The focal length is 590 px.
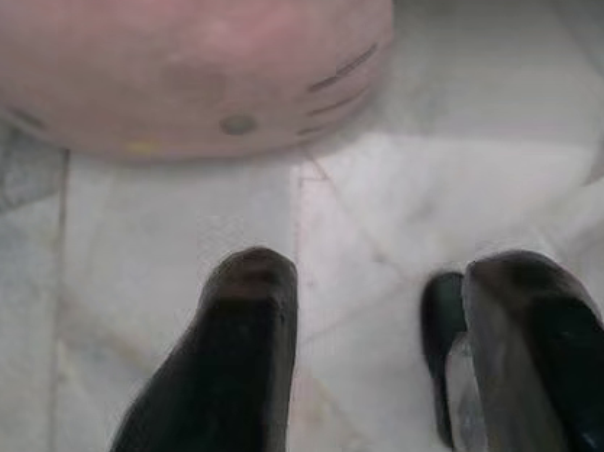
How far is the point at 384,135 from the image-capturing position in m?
0.635

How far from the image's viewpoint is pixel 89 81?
1.471 ft

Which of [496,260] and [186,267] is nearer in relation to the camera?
[496,260]

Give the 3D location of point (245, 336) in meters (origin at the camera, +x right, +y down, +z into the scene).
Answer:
(-0.007, 0.013, 0.070)

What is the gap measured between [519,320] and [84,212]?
2.155 feet

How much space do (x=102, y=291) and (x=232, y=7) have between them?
1.294 feet

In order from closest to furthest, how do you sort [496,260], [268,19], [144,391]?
[144,391] < [496,260] < [268,19]

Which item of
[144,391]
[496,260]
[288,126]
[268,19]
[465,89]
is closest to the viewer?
[144,391]

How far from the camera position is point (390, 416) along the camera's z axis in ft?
2.053

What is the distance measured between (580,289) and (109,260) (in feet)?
2.055

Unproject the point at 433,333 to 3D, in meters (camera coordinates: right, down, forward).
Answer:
(0.138, 0.112, 0.606)

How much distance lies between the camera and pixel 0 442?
66.0 cm

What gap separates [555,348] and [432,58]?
621 millimetres

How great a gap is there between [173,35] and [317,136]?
0.263 meters

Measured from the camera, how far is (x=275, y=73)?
1.383 ft

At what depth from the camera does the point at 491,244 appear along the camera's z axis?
2.091 feet

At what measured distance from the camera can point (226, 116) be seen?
49.8 cm

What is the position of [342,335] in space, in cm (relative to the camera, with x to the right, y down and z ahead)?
(4.5, 12.0, 64.5)

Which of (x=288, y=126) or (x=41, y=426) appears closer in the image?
(x=288, y=126)

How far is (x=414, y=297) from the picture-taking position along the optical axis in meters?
0.641

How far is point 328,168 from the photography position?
657 mm
